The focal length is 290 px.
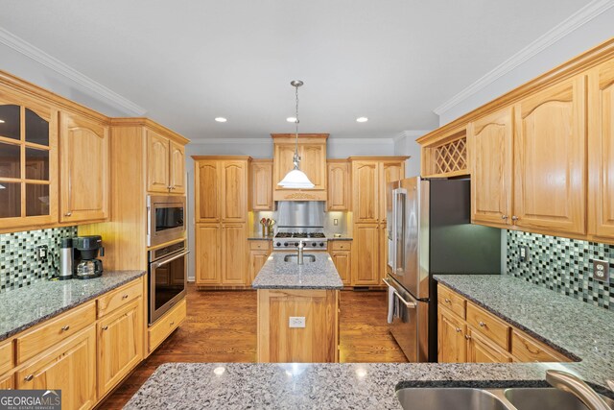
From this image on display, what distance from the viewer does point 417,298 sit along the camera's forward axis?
248cm

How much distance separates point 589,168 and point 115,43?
3047mm

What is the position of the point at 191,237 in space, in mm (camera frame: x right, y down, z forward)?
(-2099, 592, 5223)

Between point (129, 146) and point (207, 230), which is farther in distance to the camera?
point (207, 230)

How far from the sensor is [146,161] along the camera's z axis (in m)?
2.54

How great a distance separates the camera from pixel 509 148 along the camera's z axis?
6.44 feet

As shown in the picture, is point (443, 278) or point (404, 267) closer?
point (443, 278)

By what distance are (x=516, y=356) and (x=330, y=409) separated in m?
1.35

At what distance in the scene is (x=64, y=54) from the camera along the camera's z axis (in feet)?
7.36

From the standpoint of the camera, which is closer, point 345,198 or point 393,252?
point 393,252

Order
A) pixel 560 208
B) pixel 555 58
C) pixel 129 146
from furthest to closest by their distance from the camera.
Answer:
pixel 129 146
pixel 555 58
pixel 560 208

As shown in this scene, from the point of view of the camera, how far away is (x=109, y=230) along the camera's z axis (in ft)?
8.42

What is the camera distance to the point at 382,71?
2561 millimetres

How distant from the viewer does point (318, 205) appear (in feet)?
17.0

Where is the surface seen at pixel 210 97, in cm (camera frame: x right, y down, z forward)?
(-107, -120, 320)

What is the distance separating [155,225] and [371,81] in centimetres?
244

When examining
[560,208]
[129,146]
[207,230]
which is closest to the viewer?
[560,208]

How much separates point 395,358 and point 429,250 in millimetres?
1148

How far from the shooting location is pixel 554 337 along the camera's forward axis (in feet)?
4.37

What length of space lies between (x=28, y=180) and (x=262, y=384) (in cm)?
200

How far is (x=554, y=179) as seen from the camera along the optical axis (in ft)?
5.35

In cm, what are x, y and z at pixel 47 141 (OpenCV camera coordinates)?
(-176, -43, 195)

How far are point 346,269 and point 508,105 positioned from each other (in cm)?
336
